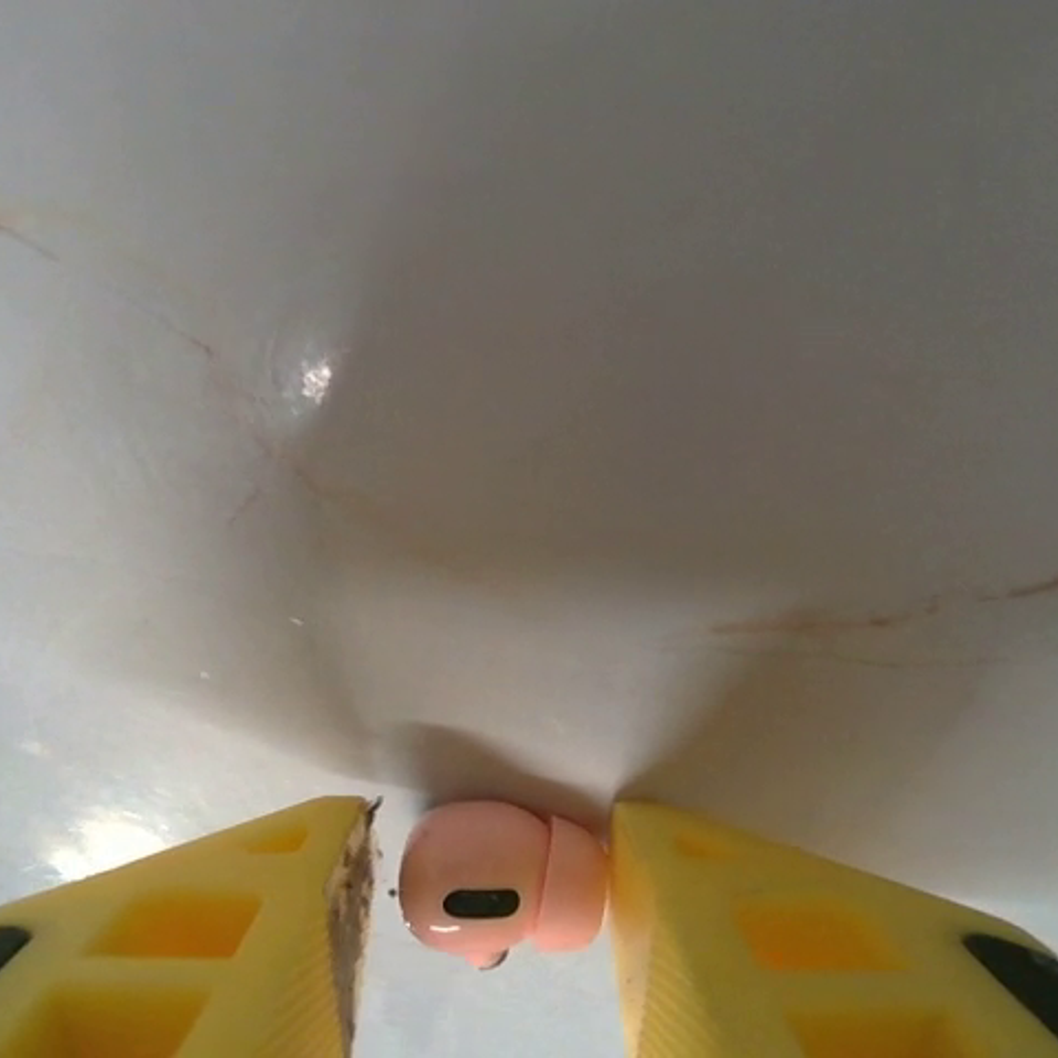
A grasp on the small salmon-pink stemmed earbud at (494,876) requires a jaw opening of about 0.023 m.
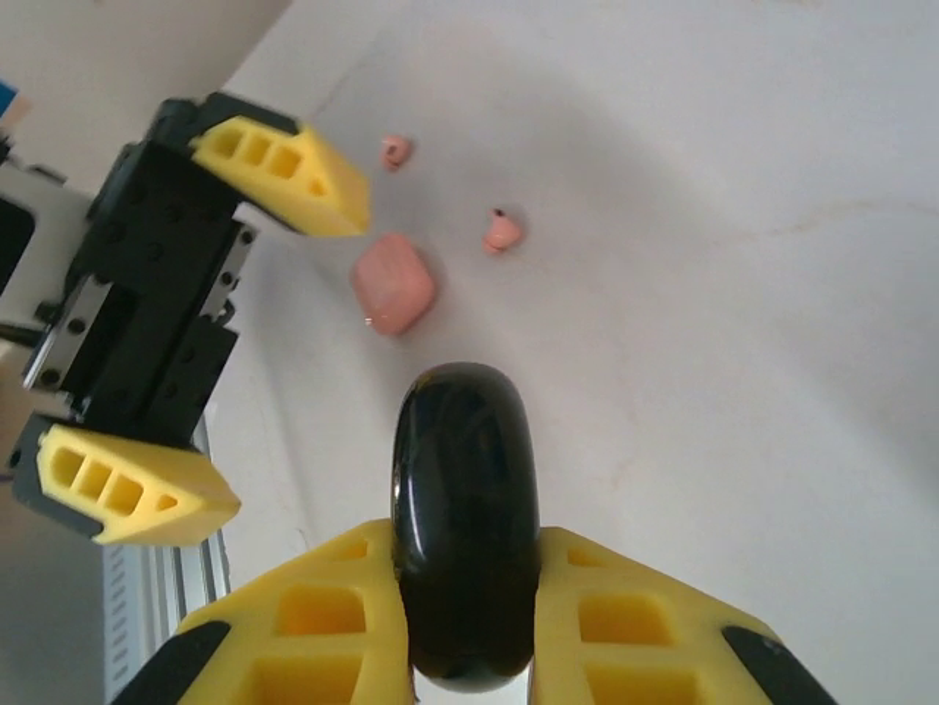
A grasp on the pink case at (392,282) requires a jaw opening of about 0.041 m.
